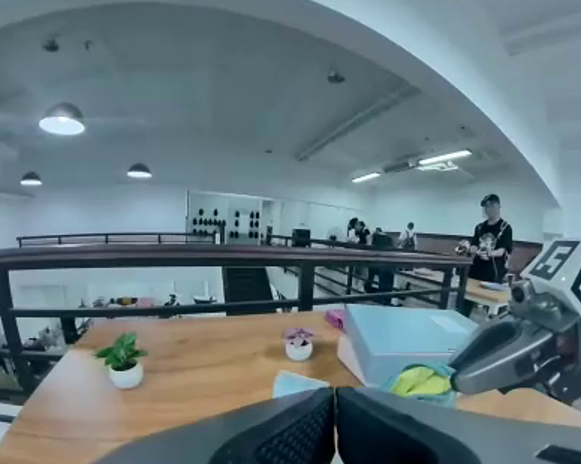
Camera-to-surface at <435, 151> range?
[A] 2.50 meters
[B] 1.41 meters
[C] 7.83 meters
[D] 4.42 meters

[D] 4.42 meters

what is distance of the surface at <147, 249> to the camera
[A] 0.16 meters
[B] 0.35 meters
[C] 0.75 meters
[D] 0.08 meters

[C] 0.75 meters

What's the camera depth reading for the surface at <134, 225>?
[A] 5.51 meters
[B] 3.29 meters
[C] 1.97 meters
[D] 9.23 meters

[A] 5.51 meters

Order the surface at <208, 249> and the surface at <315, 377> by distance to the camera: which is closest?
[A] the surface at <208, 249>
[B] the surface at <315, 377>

[B] the surface at <315, 377>

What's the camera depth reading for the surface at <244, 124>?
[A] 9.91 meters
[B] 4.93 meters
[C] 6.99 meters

[B] 4.93 meters

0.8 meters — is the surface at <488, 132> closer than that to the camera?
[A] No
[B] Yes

[A] No

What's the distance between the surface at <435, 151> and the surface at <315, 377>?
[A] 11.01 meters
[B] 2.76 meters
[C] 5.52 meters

[C] 5.52 meters

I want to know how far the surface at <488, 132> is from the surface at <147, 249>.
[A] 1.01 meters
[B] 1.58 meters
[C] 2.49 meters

[C] 2.49 meters

